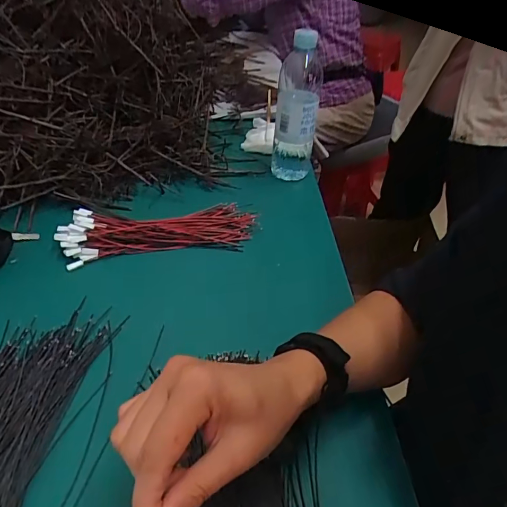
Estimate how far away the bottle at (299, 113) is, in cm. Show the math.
Opposite edges: (307, 28), (288, 181)
Physical size ≈ 24.0 cm
Apparent size = √((307 − 288)² + (181 − 28)²) = 154 px
Focal length ≈ 420 px
Distance = focal length × physical size / apparent size = 420 × 24.0 / 154 = 65.5 cm
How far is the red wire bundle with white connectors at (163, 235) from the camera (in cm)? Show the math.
Opposite edges: (54, 240), (251, 213)
Physical size ≈ 26.6 cm
Apparent size = √((251 − 54)² + (240 − 213)²) = 199 px
Distance = focal length × physical size / apparent size = 420 × 26.6 / 199 = 56.1 cm
